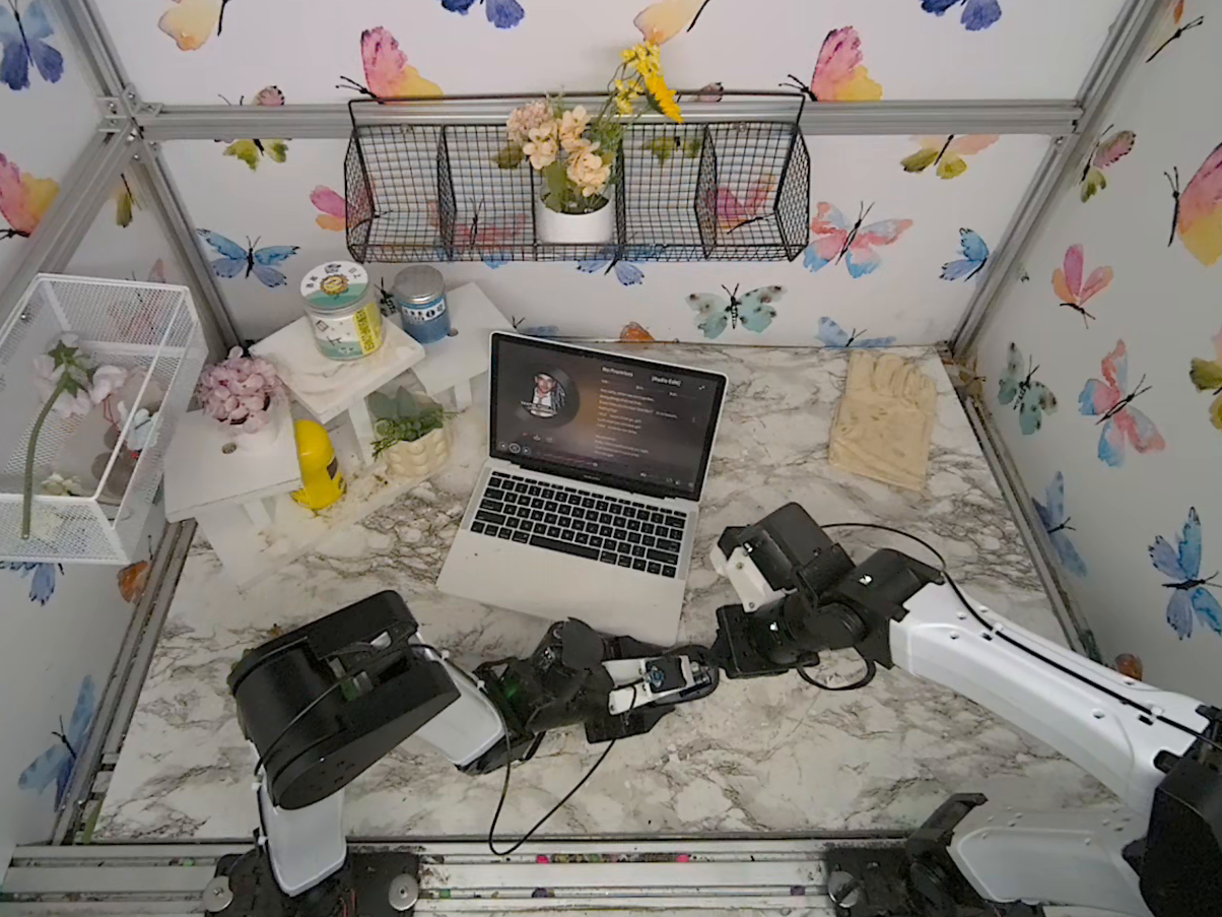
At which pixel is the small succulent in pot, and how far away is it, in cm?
(412, 443), 99.0 cm
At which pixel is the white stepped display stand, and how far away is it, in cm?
(380, 398), 101.0 cm
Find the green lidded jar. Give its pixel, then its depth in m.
(347, 319), 0.855 m
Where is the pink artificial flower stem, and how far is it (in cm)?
(74, 381), 76.3 cm
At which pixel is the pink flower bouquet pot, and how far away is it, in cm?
(241, 389), 82.8 cm
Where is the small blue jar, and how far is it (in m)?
(423, 298), 0.971 m
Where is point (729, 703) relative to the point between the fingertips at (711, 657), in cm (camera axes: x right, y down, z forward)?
3.0, 6.9, 5.2
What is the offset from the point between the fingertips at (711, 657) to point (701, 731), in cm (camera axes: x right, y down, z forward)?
-0.5, 9.3, 3.1
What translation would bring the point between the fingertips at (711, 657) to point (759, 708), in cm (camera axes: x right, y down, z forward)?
6.5, 7.4, 5.0
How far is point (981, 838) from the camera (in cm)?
61.5
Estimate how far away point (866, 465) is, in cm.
108.3
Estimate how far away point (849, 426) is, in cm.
112.1
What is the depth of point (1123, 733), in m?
0.448
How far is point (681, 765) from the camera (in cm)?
83.5
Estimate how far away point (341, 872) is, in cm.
64.7
